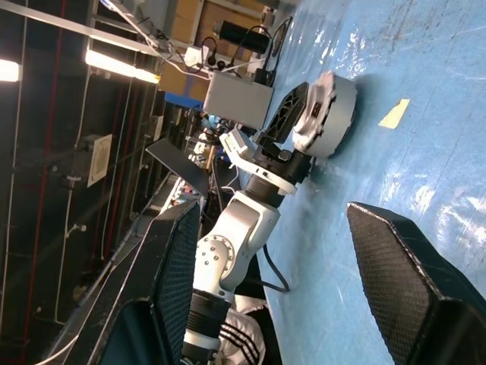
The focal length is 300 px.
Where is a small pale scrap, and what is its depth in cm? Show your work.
Location: (390, 122)
Endpoints: (385, 127), (409, 102)
Span in pixels = sqrt((409 - 385)^2 + (127 - 102)^2) = 35 px
Physical span ≈ 2.6 cm
Depth = focal length * physical span / span in pixels = 300 * 2.6 / 35 = 22.3 cm
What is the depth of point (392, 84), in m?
0.247
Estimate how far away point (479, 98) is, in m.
0.160
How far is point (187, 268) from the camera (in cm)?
8.3
